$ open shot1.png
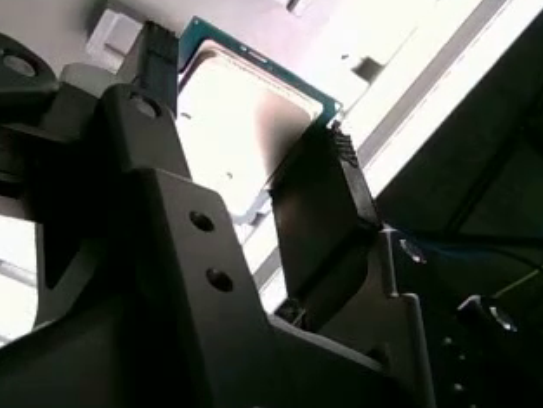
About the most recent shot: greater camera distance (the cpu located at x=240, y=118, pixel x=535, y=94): Pixel x=535, y=94
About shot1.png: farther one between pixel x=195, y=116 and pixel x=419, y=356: Pixel x=195, y=116
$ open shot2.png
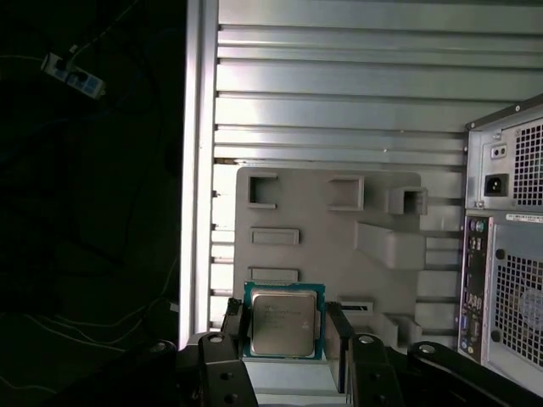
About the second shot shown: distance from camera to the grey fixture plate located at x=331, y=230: 39.6 centimetres
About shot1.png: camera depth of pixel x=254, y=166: 16.3 centimetres
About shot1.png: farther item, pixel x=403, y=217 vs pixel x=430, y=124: Pixel x=403, y=217
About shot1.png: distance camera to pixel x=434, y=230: 138.2 centimetres
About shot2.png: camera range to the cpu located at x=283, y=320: 15.5 centimetres
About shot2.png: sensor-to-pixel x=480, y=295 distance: 35.5 centimetres
